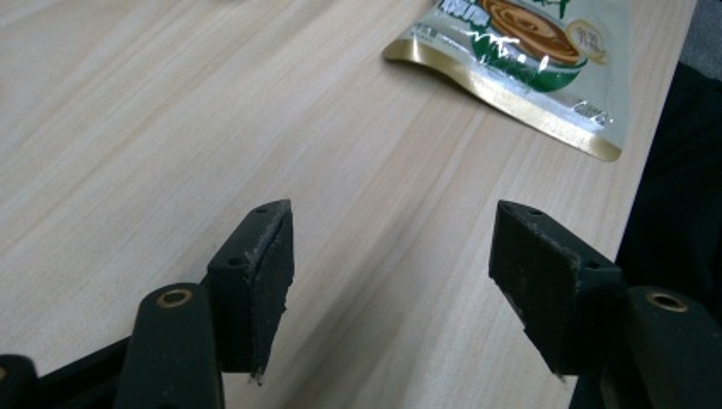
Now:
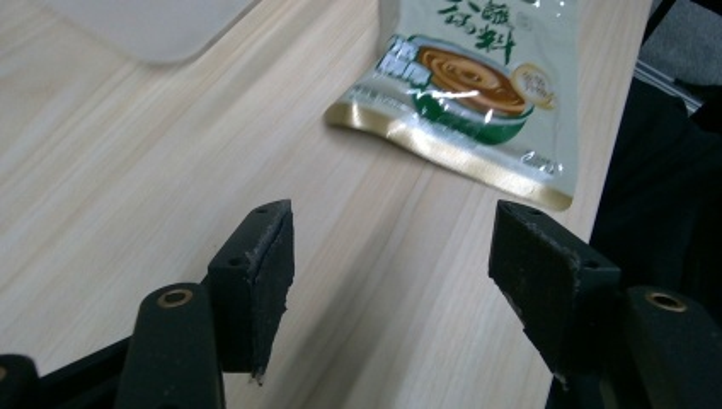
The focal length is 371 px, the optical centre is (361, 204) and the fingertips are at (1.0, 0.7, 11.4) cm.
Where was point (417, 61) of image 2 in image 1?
[477, 4]
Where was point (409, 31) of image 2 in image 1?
out of view
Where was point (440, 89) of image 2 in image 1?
[498, 32]
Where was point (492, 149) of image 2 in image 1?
[546, 95]
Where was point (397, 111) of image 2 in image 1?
[456, 51]
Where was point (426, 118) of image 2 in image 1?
[483, 60]
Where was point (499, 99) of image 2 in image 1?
[555, 48]
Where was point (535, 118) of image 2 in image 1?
[588, 70]
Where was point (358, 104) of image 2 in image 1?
[418, 41]
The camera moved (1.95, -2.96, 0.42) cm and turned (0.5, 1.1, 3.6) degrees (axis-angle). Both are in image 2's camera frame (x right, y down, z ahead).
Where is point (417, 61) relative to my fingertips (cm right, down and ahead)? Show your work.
In image 1: (477, 4)
Lens distortion: small
Without the rotation = (477, 4) rotated by (-0.5, -1.1, -3.6) degrees = (456, 3)
Parallax in y = 3 - 61 = -58 px
Pixels from centre = 3 - 204 = -201 px
Depth = (focal length * move down - pixels from centre * move ahead) / parallax = (371 * (-2.96) - (-201) * 0.42) / (-58) = (-1098.16 - (-84.42)) / (-58) = -1013.74 / (-58) = 17.5 cm
Right of the camera = (x - centre x) * depth / focal length = (417 - 361) * 17.5 / 371 = 2.6 cm
Down from the camera = (y - centre y) * depth / focal length = (61 - 204) * 17.5 / 371 = -6.7 cm
From the fingertips = (right, down, depth) - fingertips = (2.6, -6.7, 17.5) - (1.0, 0.7, 11.4) = (1.6, -7.4, 6.1) cm
Is that point where the fingertips would close? no
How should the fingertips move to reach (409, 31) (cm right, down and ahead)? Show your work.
In image 1: out of view, so can't triangulate
Depth: about 17.7 cm
Right of the camera = (x - centre x) * depth / focal length = (409 - 361) * 17.7 / 371 = 2.3 cm
Down from the camera = (y - centre y) * depth / focal length = (31 - 204) * 17.7 / 371 = -8.3 cm
From the fingertips = (right, down, depth) - fingertips = (2.3, -8.3, 17.7) - (1.0, 0.7, 11.4) = (1.3, -9.0, 6.3) cm
Is that point where the fingertips would close? no
